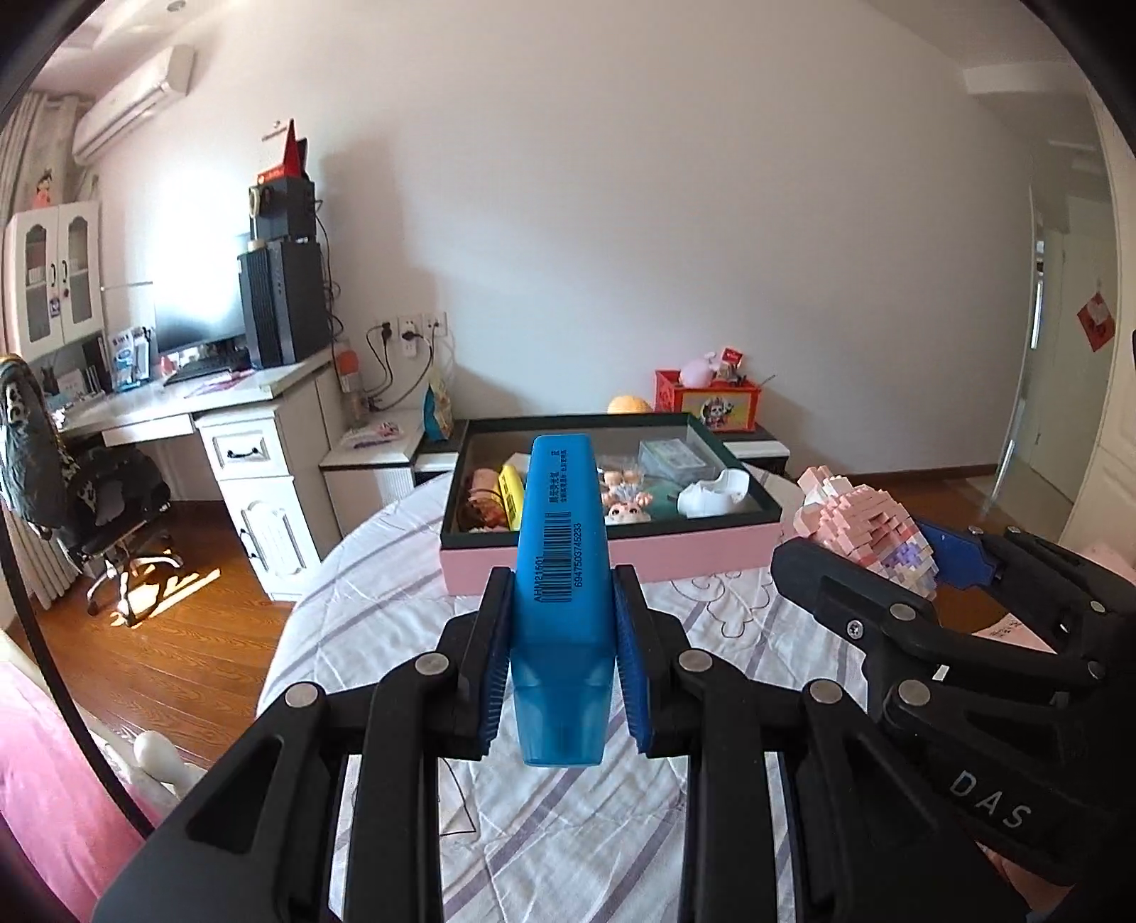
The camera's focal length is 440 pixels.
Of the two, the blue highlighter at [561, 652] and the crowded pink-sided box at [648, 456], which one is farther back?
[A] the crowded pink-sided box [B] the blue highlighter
A
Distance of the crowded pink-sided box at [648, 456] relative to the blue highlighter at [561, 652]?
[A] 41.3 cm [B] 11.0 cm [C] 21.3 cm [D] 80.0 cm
A
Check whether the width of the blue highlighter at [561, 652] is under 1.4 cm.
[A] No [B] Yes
A
